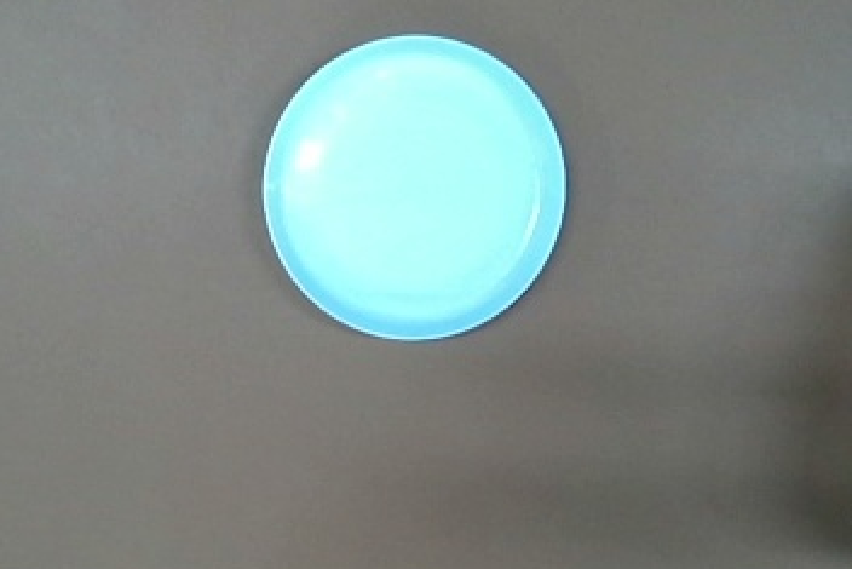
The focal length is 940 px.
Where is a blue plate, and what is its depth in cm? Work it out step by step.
Pixel: (415, 158)
Endpoints: (415, 37), (415, 340)
Apparent size = 340 − 37 = 303 px
Real size ≈ 18.6 cm
Depth = focal length × real size ÷ apparent size = 940 × 18.6 ÷ 303 = 57.7 cm
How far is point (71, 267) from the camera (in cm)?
60.6
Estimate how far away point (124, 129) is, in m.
0.594
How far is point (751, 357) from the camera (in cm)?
60.6
